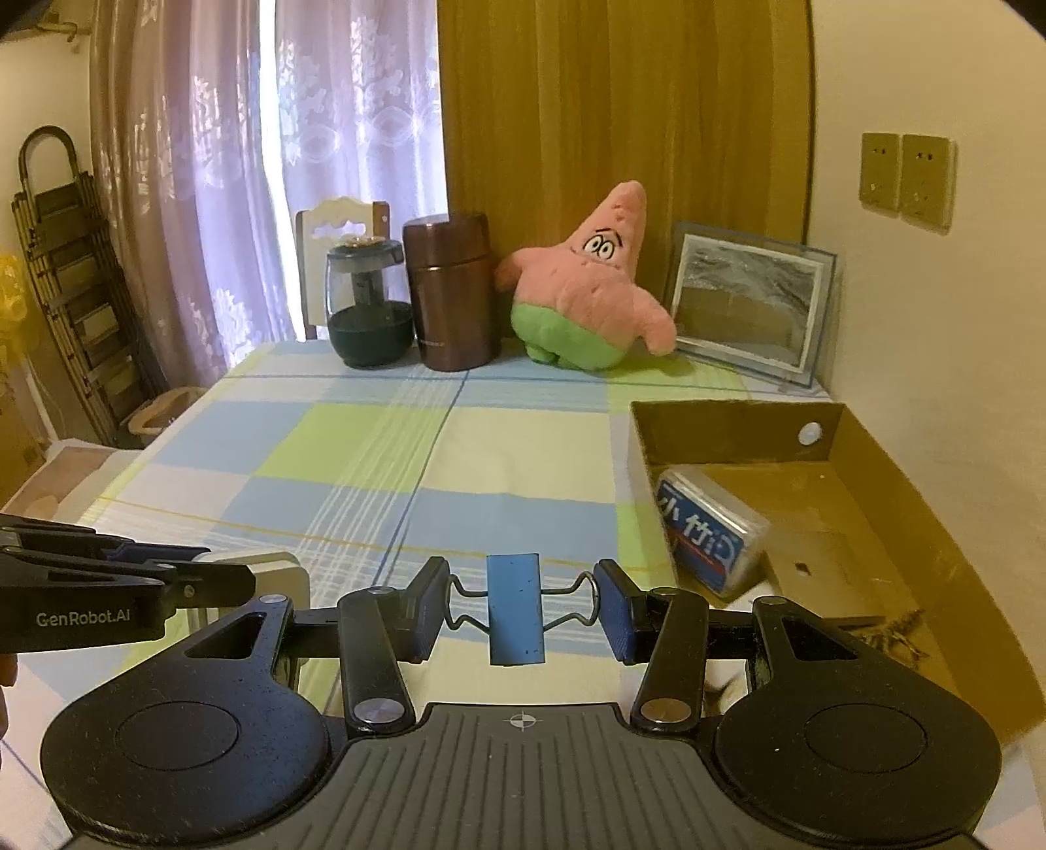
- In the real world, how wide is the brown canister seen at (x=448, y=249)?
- Something like 104 mm.
